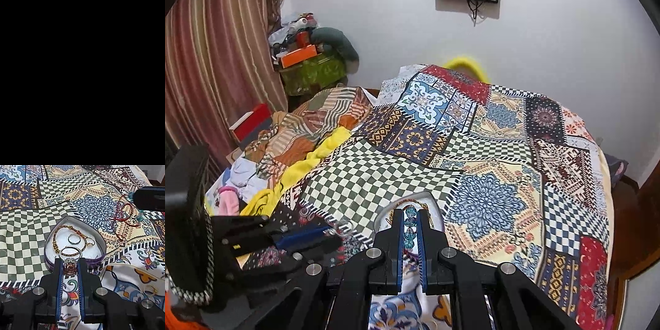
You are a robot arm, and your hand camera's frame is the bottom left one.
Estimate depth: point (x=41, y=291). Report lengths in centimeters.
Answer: 8.0
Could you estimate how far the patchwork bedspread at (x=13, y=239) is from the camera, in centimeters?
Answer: 25.3
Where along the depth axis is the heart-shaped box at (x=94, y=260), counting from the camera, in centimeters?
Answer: 22.8
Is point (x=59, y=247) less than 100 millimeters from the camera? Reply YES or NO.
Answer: NO
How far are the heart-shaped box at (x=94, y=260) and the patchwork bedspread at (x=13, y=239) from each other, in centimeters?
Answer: 15.2
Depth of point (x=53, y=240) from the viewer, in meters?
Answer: 0.235
